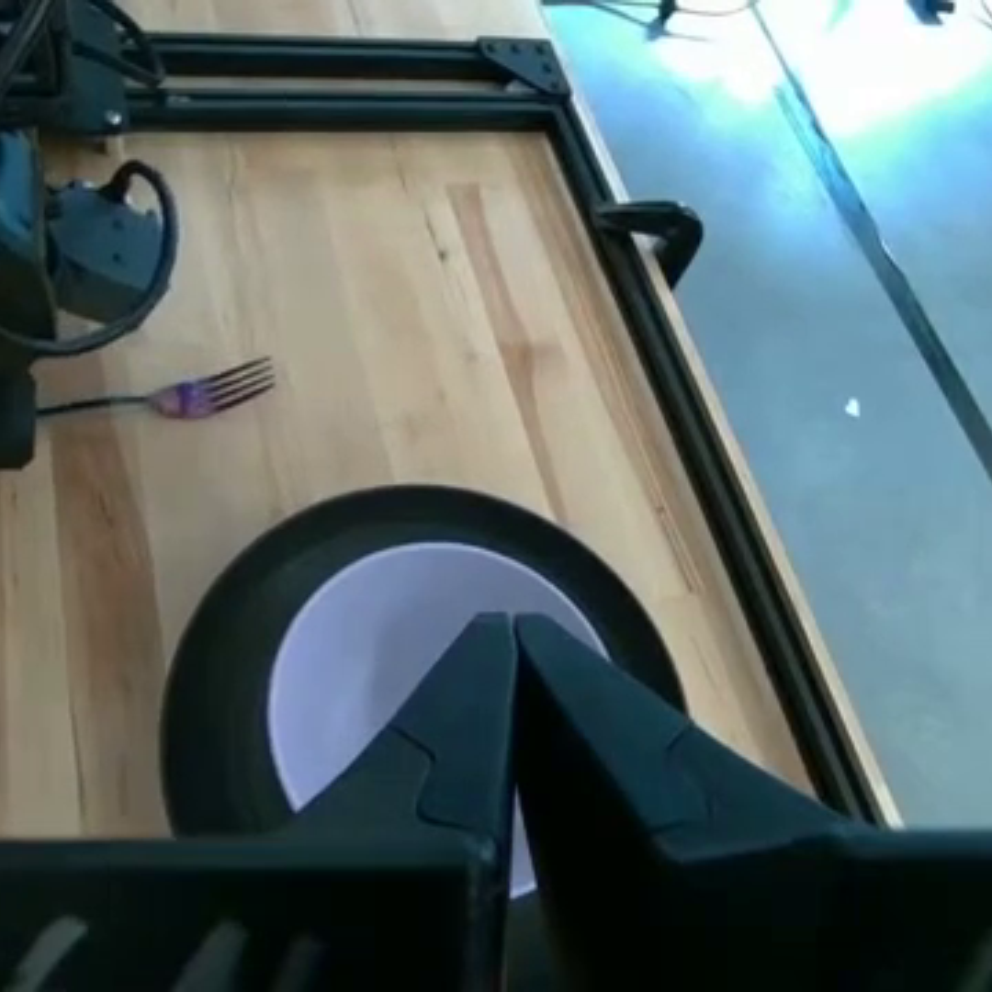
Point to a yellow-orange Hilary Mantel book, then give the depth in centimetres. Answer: not found
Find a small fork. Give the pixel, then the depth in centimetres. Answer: (186, 398), 50.6 centimetres
